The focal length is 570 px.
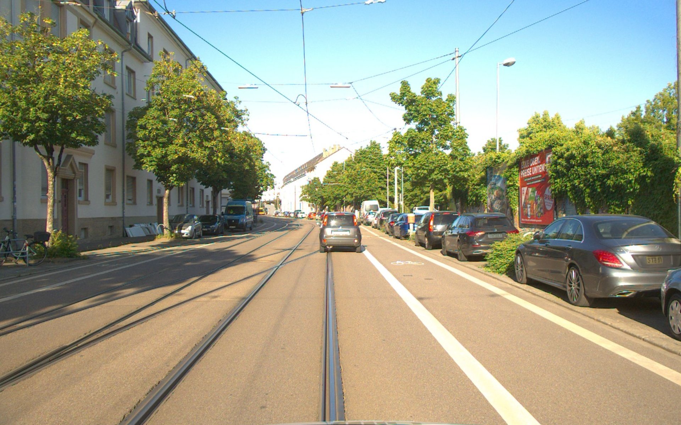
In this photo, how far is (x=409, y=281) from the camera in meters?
12.7

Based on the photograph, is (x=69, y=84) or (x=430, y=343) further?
(x=69, y=84)

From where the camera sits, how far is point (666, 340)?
270 inches

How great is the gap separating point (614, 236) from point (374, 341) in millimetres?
4594

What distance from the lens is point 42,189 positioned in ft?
76.6

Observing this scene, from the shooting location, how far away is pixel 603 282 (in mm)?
8726

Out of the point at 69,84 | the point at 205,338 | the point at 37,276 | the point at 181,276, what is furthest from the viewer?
the point at 69,84

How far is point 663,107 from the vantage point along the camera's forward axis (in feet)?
148

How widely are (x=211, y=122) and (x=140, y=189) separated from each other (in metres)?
8.26

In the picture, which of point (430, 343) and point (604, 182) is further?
point (604, 182)

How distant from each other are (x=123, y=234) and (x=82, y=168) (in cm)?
659

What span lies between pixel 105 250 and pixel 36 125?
8.67m

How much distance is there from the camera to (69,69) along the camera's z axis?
18396mm

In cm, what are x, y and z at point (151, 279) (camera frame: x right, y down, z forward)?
(-463, 159, 1360)

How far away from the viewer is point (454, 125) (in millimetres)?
29400

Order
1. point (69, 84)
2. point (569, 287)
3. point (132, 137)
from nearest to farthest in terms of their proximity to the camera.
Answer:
point (569, 287) → point (69, 84) → point (132, 137)

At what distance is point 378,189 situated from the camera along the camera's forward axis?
2915 inches

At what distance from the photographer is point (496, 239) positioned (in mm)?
16972

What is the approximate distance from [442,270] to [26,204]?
17036mm

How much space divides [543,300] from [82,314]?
7714 mm

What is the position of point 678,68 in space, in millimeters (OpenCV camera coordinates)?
(7044, -2842, 12125)

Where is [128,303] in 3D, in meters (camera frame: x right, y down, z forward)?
(-3.77, 1.57, 9.94)

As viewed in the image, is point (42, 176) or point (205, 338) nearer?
point (205, 338)
